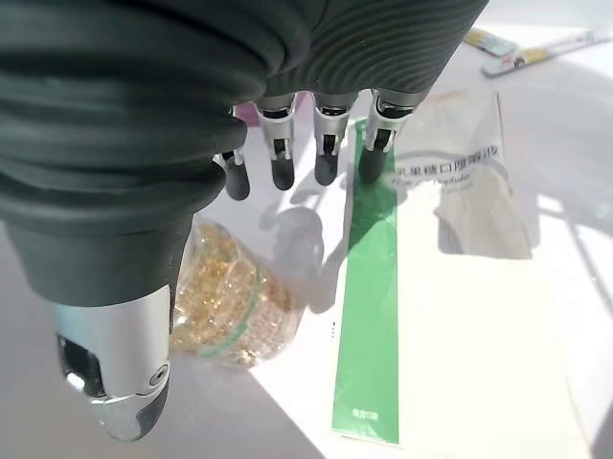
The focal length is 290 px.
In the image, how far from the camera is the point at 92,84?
0.04 m

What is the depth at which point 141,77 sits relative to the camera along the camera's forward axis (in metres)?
0.04

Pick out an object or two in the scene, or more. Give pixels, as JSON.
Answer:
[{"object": "white-and-green medicine box", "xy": [451, 287]}]

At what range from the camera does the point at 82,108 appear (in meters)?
0.04

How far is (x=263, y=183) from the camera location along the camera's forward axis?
9.32 inches

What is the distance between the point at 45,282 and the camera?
5.8cm

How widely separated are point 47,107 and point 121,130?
0.033 feet

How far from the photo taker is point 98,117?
0.04 m

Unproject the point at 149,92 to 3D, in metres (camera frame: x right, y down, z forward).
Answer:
(-0.024, -0.022, 0.046)

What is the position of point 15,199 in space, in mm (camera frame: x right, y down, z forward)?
(-49, -5, 49)

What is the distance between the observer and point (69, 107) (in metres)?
0.04

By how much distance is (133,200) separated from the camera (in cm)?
5.5
